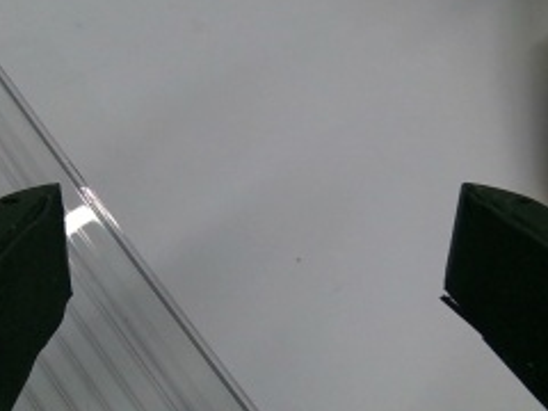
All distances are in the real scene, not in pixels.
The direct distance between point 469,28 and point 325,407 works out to 262 mm.
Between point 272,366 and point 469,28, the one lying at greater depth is point 469,28.
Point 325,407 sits 211 mm from the camera.
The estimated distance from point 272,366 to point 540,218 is 148 mm.
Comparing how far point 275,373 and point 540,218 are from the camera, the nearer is point 540,218.
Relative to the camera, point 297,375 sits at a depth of 213 mm.
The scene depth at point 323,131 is 271 mm.
